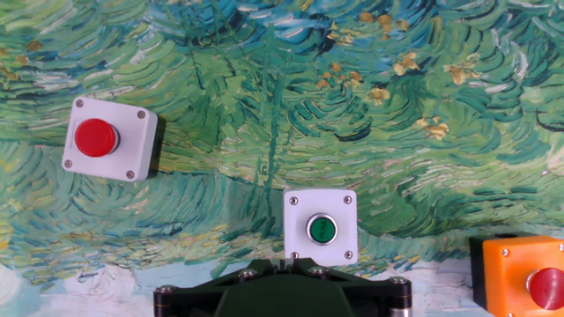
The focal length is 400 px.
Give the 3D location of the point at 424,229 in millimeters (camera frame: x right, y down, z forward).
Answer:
(160, 75, 460)

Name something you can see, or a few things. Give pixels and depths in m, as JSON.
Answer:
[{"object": "orange box", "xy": [523, 275], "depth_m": 0.398}, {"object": "grey box", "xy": [321, 226], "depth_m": 0.371}, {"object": "black-and-white box", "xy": [109, 139], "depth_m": 0.359}]

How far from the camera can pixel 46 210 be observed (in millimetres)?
443

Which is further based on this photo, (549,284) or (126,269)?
(126,269)

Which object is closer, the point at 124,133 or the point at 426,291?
the point at 124,133

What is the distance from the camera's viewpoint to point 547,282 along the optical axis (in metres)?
0.38

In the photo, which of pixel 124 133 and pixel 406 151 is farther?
pixel 406 151

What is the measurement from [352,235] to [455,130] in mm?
187

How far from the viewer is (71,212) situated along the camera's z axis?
444 mm

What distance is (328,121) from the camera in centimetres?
45.7

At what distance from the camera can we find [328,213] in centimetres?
38.3

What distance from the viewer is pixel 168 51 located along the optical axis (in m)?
0.45

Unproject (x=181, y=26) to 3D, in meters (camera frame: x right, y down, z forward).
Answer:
(-0.118, -0.155, 0.451)

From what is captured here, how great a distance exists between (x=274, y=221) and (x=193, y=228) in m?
0.09

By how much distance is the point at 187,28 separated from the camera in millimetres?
451

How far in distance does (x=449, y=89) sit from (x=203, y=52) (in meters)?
0.29

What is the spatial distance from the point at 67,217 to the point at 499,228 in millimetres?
491

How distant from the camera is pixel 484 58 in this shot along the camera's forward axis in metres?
0.46
